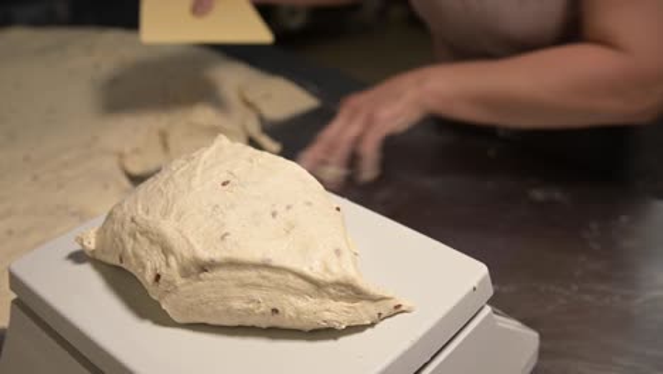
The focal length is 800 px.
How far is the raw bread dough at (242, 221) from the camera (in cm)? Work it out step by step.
Endpoints: (78, 238), (409, 309)
Real size ≈ 23.8 cm
Size in pixels = √((409 - 78)² + (309 - 238)²) = 339 px
Distance = focal length · real size / size in pixels = 800 · 23.8 / 339 = 56.2 cm
